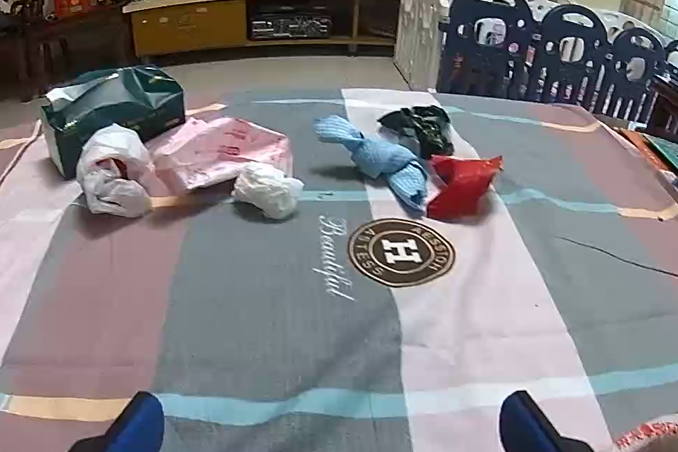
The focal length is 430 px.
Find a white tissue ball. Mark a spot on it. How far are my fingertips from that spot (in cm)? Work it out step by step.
Where the fingertips would meet: pixel (328, 389), depth ≈ 13.1 cm
White tissue ball: pixel (267, 191), depth ≈ 33.9 cm
Forward = object depth − fingertip depth = 33.9 − 13.1 = 20.8 cm
Right of the fingertips ≈ -4.9 cm
Down from the fingertips ≈ -10.3 cm
Distance = √(forward² + right² + down²) = √(20.8² + (-4.9)² + (-10.3)²) = 23.7 cm
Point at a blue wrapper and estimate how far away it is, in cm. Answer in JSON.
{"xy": [382, 159], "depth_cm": 38.3}
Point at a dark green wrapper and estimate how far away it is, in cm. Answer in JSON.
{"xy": [417, 124], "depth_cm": 40.1}
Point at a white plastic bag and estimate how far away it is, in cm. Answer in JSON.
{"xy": [110, 173], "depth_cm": 32.8}
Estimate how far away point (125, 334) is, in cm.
26.0
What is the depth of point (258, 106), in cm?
51.1
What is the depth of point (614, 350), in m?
0.262
